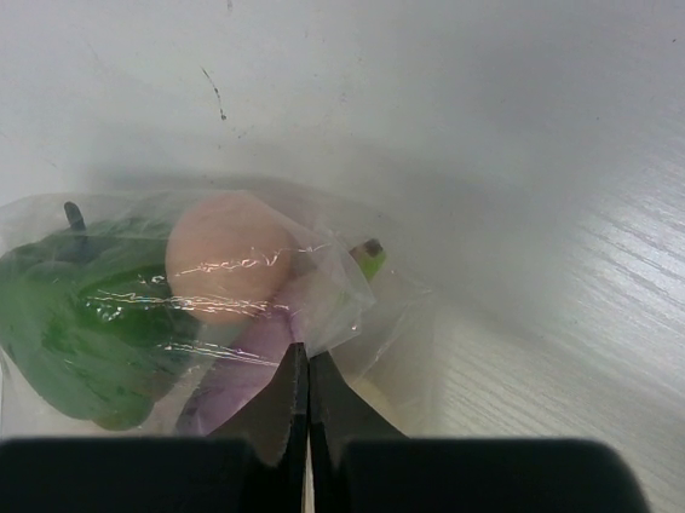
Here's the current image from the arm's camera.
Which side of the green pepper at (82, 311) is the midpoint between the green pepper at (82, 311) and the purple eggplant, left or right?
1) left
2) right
2
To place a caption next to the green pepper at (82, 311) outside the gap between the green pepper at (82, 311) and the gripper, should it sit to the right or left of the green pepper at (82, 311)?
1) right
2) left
2
